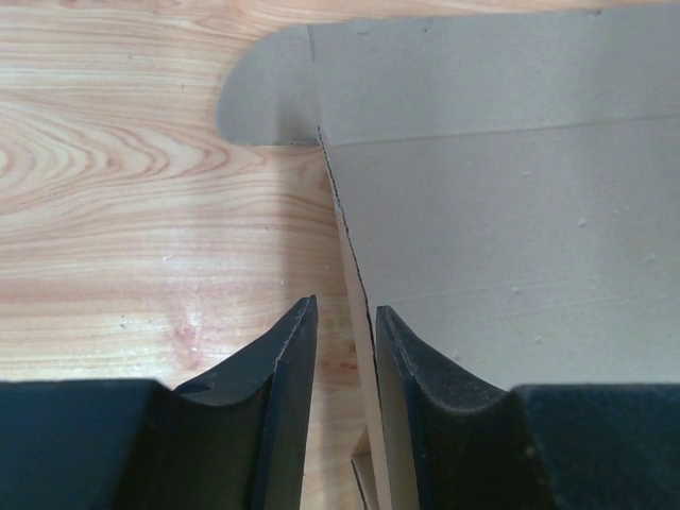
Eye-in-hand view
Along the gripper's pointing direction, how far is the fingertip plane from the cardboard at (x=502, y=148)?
107 mm
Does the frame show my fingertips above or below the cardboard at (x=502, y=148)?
Below
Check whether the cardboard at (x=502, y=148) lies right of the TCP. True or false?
True
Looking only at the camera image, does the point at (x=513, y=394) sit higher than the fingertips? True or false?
False
